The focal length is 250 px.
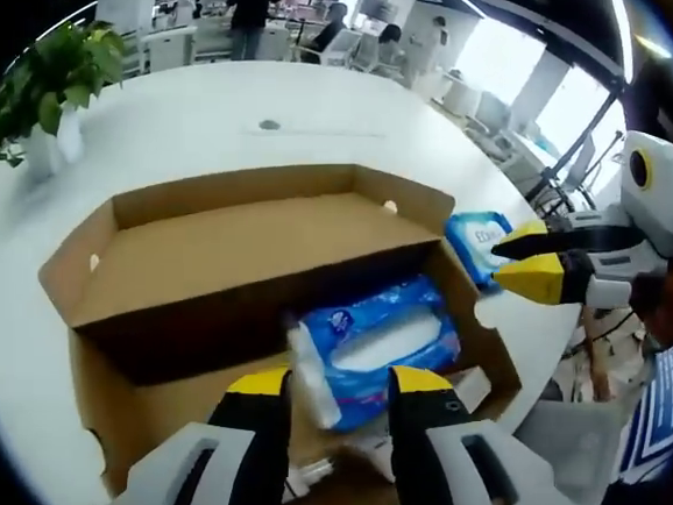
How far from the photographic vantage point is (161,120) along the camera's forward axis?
34.4 cm

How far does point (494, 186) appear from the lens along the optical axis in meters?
0.537

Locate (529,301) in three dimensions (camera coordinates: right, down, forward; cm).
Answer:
(33.7, 8.3, 32.6)

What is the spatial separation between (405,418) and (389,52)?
3.272 metres

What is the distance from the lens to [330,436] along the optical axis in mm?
158

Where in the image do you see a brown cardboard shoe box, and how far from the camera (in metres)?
[239, 251], 0.164 metres

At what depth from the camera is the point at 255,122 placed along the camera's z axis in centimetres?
39.3

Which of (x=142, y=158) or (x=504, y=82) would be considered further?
(x=504, y=82)

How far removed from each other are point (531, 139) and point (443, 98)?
2.043 m

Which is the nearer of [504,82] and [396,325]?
[396,325]

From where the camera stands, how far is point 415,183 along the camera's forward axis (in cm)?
23.1

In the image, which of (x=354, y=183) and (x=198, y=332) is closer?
(x=198, y=332)

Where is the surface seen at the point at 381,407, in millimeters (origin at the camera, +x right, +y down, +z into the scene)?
(32, 114, 152)

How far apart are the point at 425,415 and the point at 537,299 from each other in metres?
0.105

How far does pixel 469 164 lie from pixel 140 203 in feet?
2.286

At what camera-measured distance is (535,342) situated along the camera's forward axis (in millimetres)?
279

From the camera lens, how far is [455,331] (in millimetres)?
191

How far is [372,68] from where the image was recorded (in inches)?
90.15
